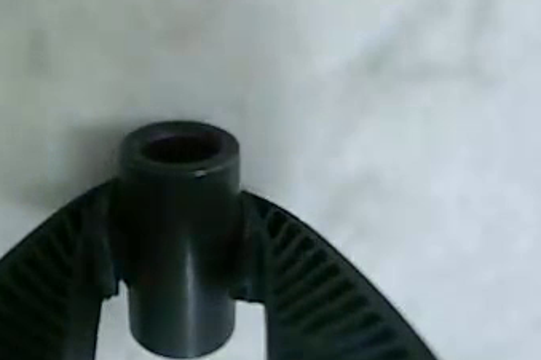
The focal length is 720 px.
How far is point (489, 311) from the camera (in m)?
0.146
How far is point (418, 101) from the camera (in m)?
0.128
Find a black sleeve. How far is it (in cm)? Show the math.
Location: (181, 260)
Edges: (177, 121), (177, 359)
Apparent size = 359 - 121 = 238 px
Actual size: about 4.3 cm
Distance from the camera = focal length * actual size / apparent size = 720 * 4.3 / 238 = 13.0 cm
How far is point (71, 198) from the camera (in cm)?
13.6
